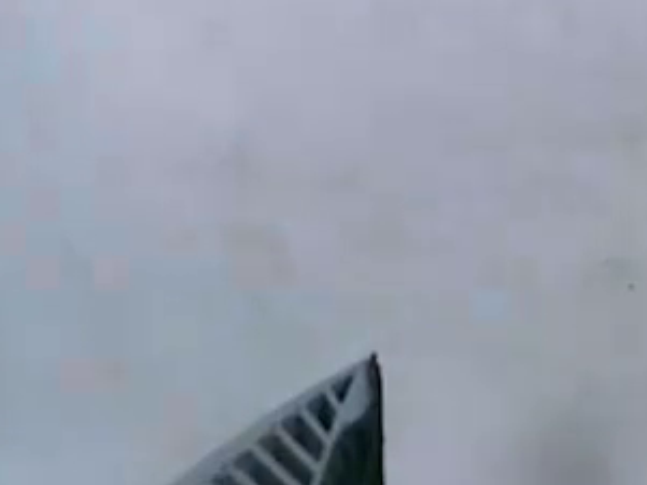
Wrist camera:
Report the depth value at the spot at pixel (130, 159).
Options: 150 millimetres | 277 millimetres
150 millimetres
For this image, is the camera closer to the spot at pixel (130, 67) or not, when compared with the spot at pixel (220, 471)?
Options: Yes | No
No
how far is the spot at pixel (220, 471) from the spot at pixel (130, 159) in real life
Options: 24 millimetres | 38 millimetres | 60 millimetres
60 millimetres
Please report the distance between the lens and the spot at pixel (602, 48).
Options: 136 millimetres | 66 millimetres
136 millimetres
